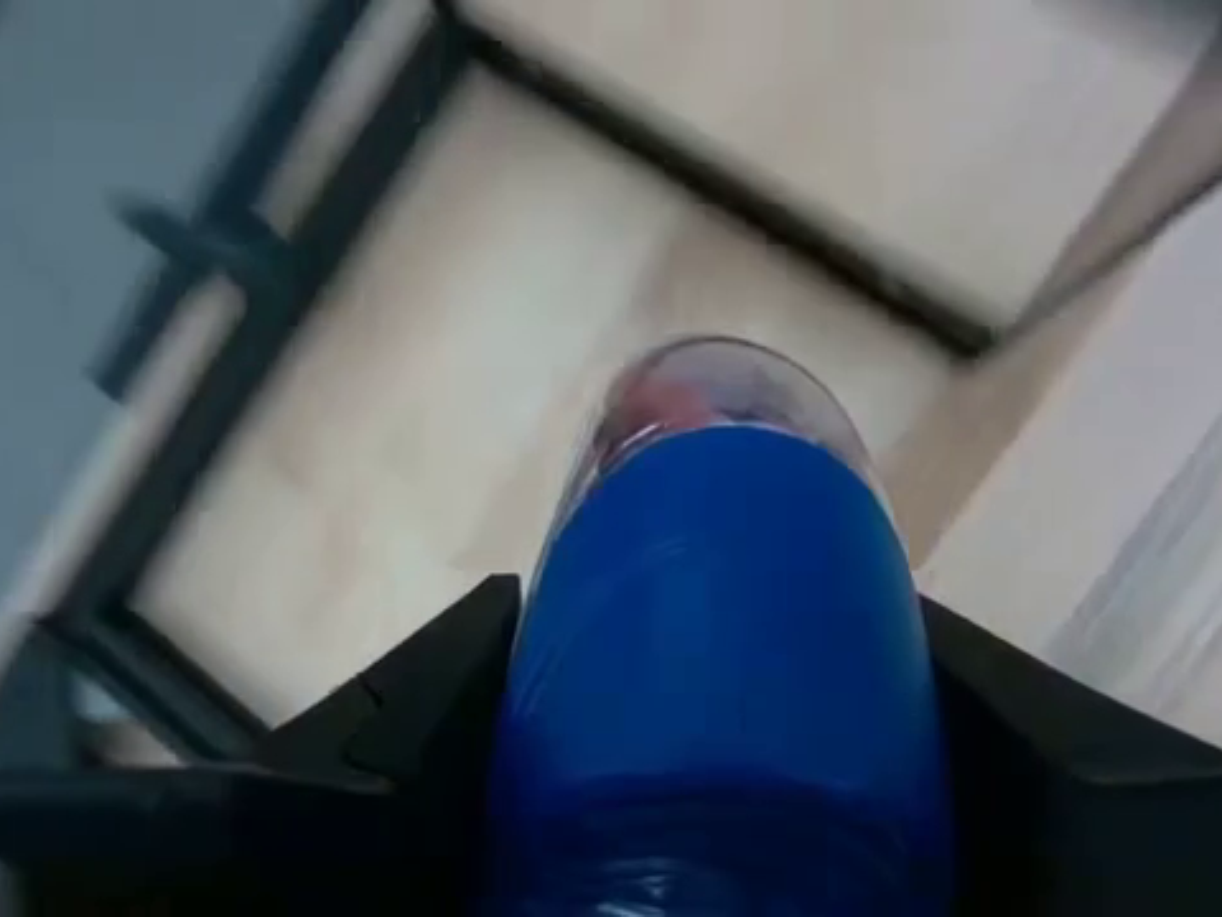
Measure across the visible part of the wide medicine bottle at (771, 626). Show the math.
Physical size: about 3.9 cm
Edges: (520, 626), (922, 626)
Size in the image = 922 - 520 = 402 px
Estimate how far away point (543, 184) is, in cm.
30.2
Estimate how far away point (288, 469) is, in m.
0.315
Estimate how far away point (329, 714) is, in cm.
6.7
